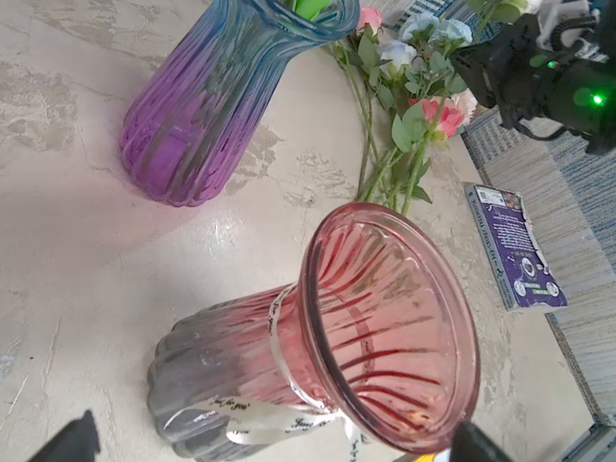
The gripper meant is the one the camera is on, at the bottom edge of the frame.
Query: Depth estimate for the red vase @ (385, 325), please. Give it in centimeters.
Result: 22.2
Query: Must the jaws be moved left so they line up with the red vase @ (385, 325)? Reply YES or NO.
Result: NO
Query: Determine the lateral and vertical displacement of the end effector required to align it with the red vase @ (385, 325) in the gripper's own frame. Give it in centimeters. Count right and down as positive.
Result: (6.2, 6.4)
